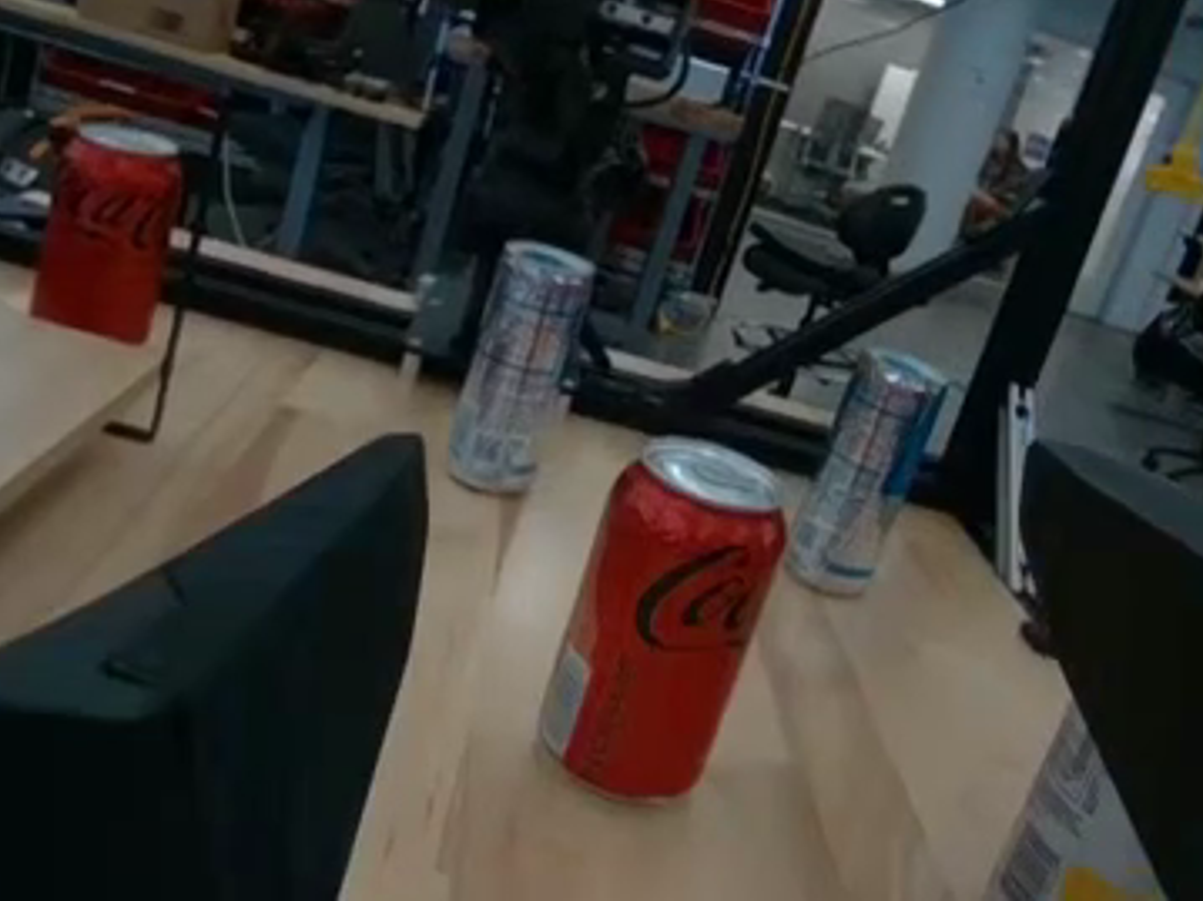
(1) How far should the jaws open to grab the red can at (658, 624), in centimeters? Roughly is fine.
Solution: 6 cm
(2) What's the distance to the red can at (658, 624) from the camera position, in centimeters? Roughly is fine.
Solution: 37 cm
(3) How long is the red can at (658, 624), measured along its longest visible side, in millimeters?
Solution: 130 mm
